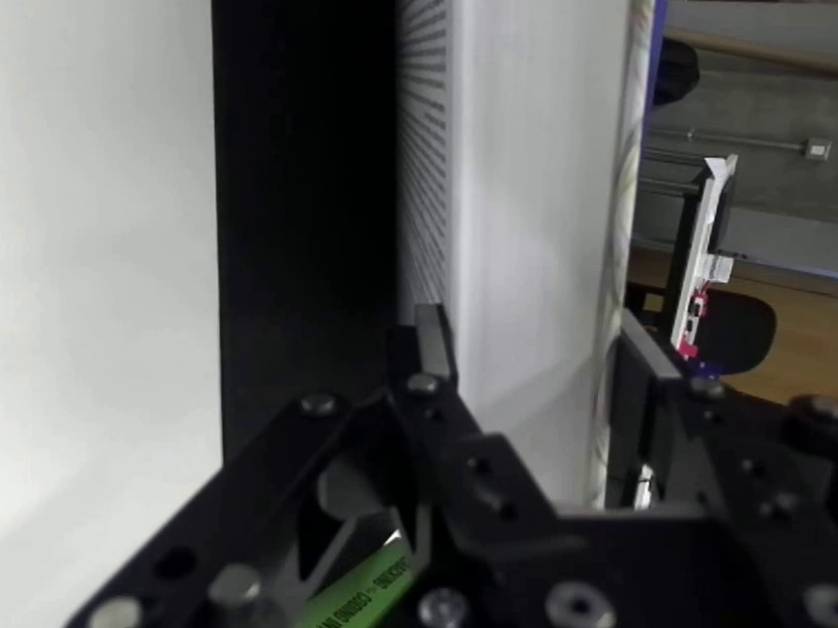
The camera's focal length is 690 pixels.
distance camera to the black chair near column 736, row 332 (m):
3.163
